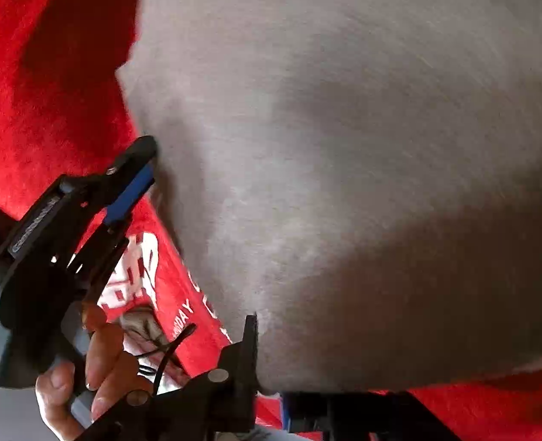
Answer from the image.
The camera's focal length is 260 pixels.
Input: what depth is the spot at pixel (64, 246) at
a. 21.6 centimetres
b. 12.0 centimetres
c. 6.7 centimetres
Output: b. 12.0 centimetres
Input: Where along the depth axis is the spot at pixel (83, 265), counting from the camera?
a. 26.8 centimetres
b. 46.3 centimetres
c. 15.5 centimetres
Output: c. 15.5 centimetres
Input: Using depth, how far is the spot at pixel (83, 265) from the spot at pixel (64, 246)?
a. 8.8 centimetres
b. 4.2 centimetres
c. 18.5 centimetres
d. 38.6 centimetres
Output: b. 4.2 centimetres
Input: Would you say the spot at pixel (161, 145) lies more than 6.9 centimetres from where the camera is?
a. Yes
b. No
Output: a. Yes
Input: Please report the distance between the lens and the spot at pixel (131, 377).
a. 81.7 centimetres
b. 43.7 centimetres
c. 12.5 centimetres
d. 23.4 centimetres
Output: c. 12.5 centimetres
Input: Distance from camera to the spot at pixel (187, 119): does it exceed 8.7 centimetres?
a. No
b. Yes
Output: b. Yes
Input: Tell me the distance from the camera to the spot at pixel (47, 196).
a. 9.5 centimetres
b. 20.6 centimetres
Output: a. 9.5 centimetres
